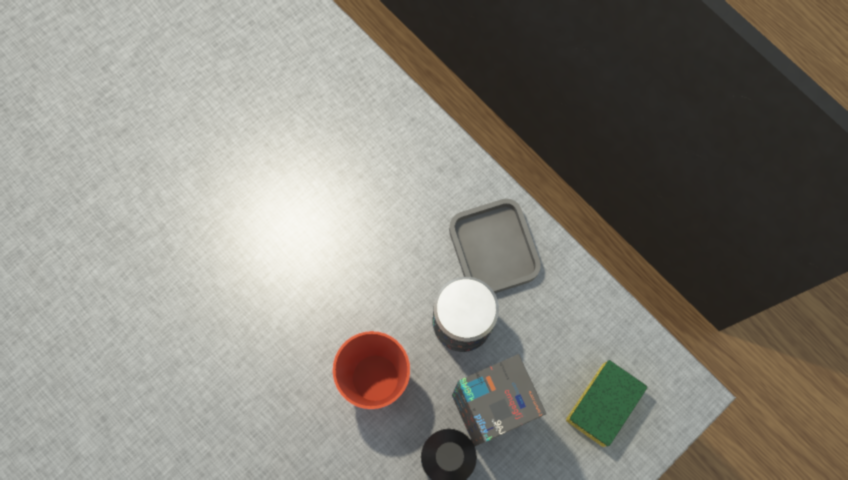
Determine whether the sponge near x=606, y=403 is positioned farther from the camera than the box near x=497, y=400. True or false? True
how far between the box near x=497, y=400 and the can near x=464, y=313 0.5 ft
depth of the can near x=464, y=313 3.7 ft
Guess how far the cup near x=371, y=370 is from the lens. 4.0 ft
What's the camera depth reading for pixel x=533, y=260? 4.0 ft
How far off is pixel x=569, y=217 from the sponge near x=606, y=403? 2.9 ft
